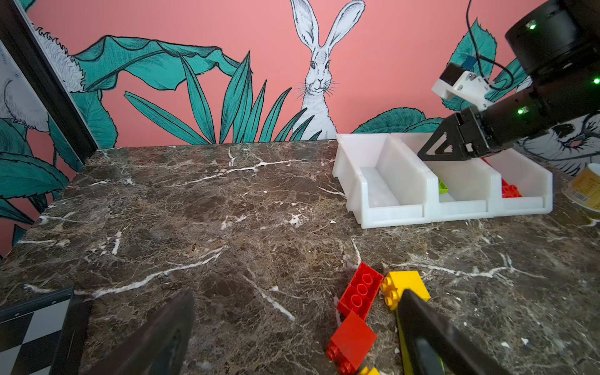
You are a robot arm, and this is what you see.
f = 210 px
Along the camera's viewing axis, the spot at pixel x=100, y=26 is 377 mm out.
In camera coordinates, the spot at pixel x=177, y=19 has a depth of 391 mm.
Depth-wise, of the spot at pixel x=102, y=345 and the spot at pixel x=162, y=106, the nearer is the spot at pixel x=102, y=345.
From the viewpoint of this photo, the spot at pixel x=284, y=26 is 427 mm away.
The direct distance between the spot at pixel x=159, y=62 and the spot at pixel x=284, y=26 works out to 261 mm.
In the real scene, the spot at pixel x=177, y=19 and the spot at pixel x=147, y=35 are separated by 65 mm, point to point.
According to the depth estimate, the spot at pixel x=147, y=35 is 396 mm from the camera.
